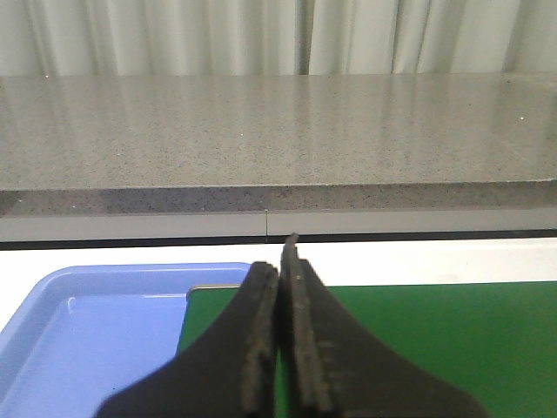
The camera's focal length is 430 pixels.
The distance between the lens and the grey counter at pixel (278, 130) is 0.752 m.
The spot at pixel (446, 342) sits 0.362 m from the camera.
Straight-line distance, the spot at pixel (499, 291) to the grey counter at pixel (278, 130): 0.447 m.
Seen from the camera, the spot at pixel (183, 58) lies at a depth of 1.080 m.
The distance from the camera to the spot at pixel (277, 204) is 0.580 m.
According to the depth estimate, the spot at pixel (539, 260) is 0.563 m from the camera.
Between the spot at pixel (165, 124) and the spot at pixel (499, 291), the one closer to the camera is the spot at pixel (499, 291).
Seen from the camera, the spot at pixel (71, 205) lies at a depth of 0.571 m.
